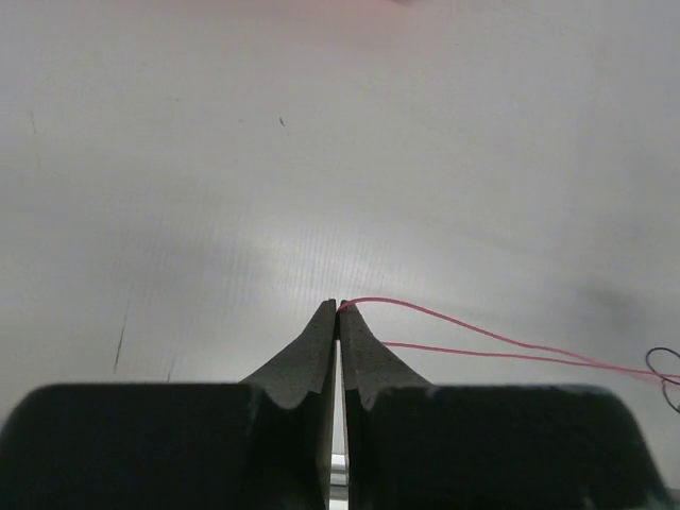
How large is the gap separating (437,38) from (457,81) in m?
0.043

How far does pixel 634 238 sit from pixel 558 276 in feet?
0.343

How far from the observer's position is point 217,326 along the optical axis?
13.66 inches

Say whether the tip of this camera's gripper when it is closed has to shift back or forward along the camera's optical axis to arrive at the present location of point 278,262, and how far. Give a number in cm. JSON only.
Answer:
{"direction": "forward", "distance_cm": 20.6}

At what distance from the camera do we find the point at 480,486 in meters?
0.028

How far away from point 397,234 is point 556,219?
17.0 cm

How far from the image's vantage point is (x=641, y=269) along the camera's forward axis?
1.414 ft

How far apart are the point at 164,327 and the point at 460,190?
0.946ft

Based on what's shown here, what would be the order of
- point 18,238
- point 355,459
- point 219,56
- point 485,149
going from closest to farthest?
point 355,459
point 18,238
point 219,56
point 485,149

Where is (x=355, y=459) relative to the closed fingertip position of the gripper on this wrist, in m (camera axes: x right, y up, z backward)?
(0.005, -0.008, 0.096)

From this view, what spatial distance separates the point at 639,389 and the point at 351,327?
475 millimetres

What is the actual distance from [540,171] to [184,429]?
1.468ft

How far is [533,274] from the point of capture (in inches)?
15.93

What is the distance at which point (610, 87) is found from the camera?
0.422 meters

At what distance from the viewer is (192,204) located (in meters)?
0.340

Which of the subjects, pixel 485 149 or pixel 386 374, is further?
pixel 485 149

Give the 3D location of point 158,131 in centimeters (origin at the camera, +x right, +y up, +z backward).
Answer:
(-13.5, 10.7, -33.5)

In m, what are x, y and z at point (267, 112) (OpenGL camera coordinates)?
(-0.051, 0.129, -0.352)

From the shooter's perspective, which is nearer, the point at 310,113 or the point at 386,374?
the point at 386,374

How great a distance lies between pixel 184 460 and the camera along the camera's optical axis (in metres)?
0.030

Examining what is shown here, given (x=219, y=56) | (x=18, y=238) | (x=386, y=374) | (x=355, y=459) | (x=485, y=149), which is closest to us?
(x=355, y=459)

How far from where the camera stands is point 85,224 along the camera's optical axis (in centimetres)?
32.4

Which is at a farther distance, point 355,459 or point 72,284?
point 72,284

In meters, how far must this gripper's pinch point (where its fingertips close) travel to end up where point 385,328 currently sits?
0.236

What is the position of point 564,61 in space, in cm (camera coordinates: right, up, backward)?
(24.1, 20.6, -41.0)

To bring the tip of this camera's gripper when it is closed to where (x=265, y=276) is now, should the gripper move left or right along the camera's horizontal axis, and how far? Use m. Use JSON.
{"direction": "left", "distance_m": 0.052}

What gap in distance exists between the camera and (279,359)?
92 millimetres
